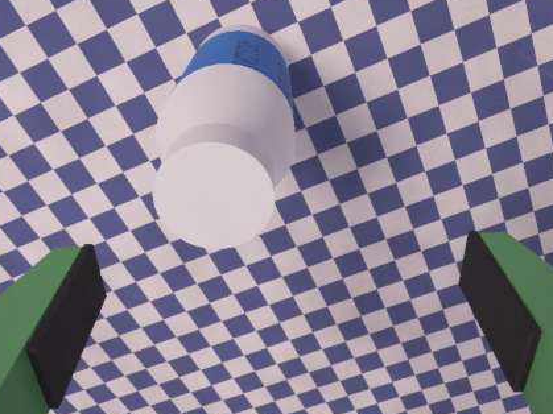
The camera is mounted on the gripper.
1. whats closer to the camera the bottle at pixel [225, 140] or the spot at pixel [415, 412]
bottle at pixel [225, 140]
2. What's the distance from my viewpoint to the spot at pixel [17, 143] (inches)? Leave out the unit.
9.6
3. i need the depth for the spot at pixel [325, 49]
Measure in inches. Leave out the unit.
8.7
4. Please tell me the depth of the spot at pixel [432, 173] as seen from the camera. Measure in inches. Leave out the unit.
9.9
